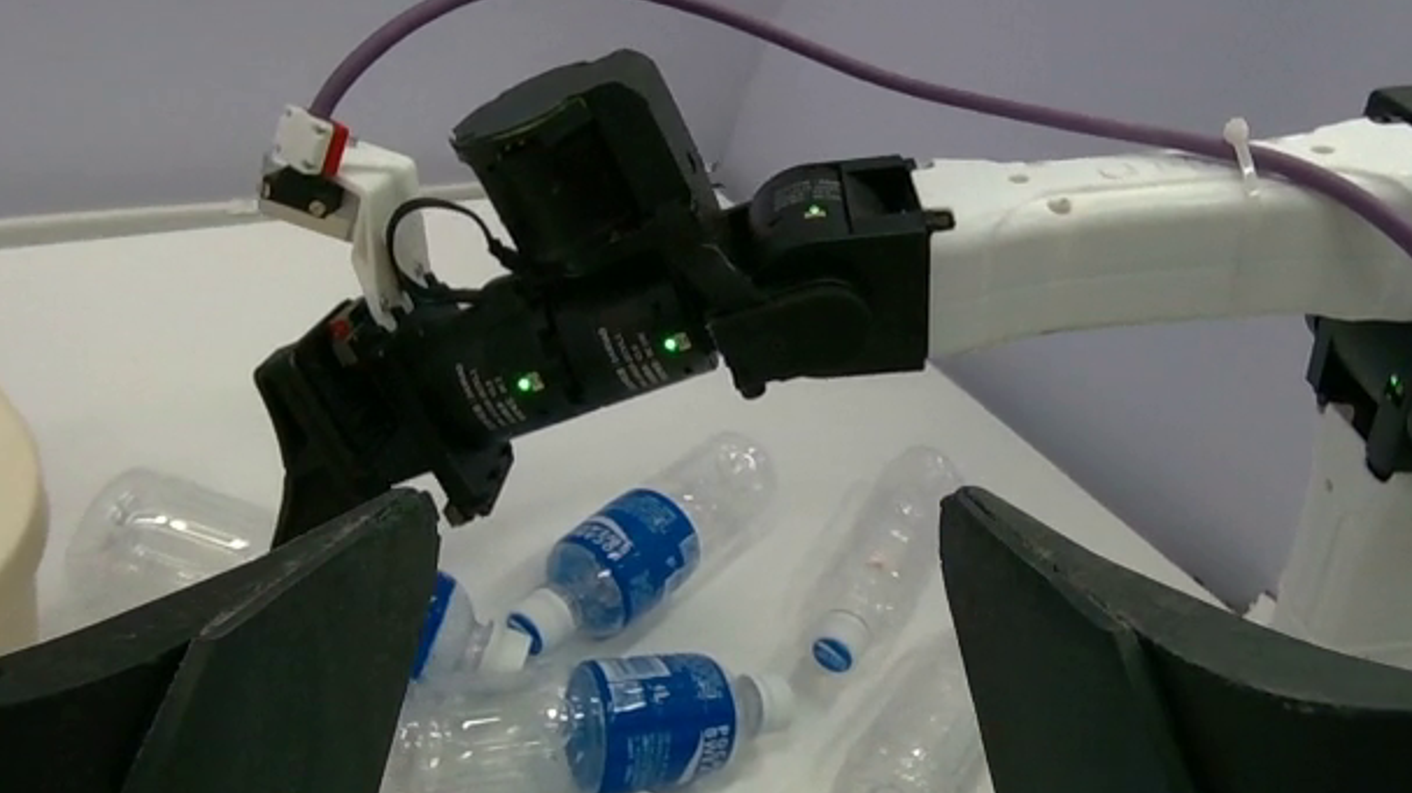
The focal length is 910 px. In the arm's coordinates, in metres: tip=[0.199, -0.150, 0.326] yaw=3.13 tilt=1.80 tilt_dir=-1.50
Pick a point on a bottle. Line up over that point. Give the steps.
Bottle: at (682, 524)
Where the gripper would land: below the picture
Gap right in the picture ~ 0.080 m
Gap up in the picture ~ 0.269 m
Picture right, in the arm's axes = (cos(yaw), sin(yaw)) = (cos(3.13), sin(3.13)) = (-1.000, 0.012)
Picture up, in the arm's axes = (-sin(yaw), cos(yaw)) = (-0.012, -1.000)
Move = gap right * picture right + gap up * picture up = 0.080 * (-1.000, 0.012) + 0.269 * (-0.012, -1.000) = (-0.083, -0.268) m
New position = tip + move = (0.199, -0.150) + (-0.083, -0.268) = (0.116, -0.418) m
Distance to move = sqrt((-0.083)**2 + (-0.268)**2) = 0.281 m
Already lined up (within 0.02 m)? 0.281 >= 0.02, so no
